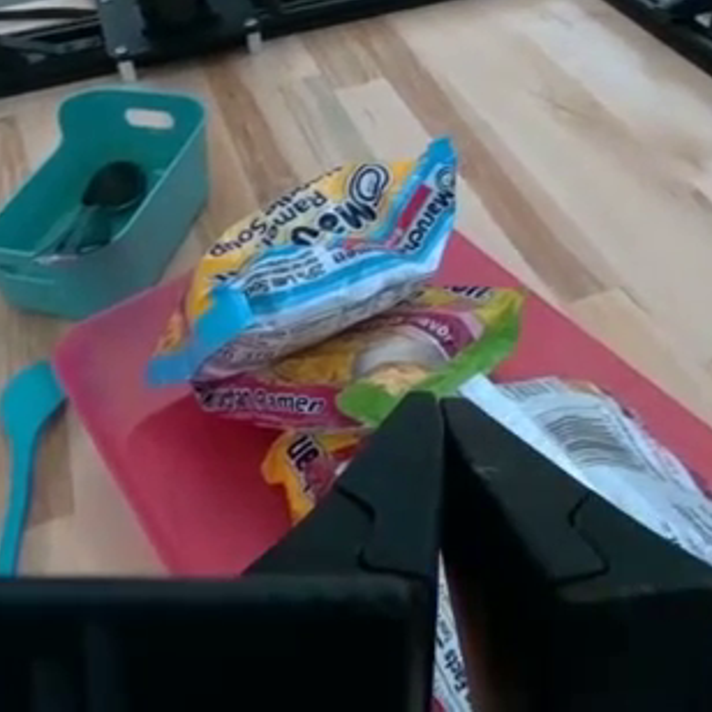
Hey, which is nearer the camera, the spatula near (33,398) or the teal basket near (142,125)?
the spatula

how long is the snack packet near (315,262)
(in cm)
about 14.8 centimetres

Is it the pink tray near (181,456) or the snack packet near (315,262) that's closer to the camera?
the snack packet

